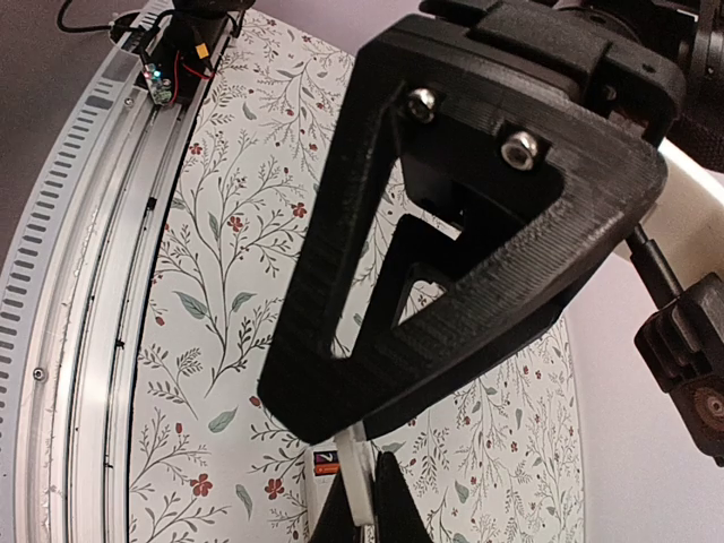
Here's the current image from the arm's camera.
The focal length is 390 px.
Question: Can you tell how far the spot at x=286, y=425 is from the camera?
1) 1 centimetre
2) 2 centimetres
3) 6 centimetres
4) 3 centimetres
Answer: 3)

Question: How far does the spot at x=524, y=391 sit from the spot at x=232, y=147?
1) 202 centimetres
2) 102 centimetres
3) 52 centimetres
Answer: 3)

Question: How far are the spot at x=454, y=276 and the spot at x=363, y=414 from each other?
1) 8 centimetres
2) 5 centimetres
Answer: 1)

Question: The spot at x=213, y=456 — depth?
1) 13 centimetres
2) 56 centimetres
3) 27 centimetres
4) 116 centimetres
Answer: 3)

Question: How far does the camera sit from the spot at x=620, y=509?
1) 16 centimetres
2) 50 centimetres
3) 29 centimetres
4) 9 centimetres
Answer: 2)

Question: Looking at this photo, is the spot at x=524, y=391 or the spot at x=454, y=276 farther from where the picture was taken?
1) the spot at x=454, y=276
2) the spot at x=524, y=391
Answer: 2)

